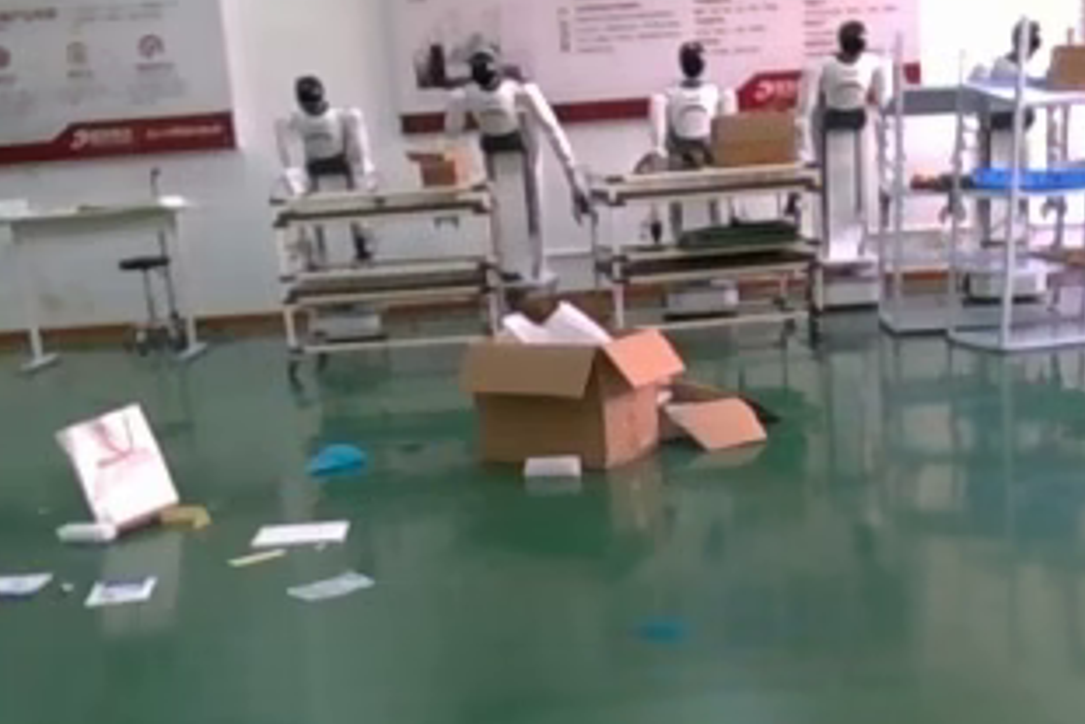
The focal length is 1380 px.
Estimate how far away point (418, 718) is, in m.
2.867
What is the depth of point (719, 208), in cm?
677.3
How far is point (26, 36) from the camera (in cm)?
644.0
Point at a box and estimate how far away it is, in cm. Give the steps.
Pixel: (547, 396)
Endpoints: (478, 404), (656, 399)
Size in pixels = √((656 − 478)² + (404 − 399)²) = 178 px
Real size ≈ 55.9 cm
Depth = focal length × real size / size in pixels = 1380 × 55.9 / 178 = 433.4 cm
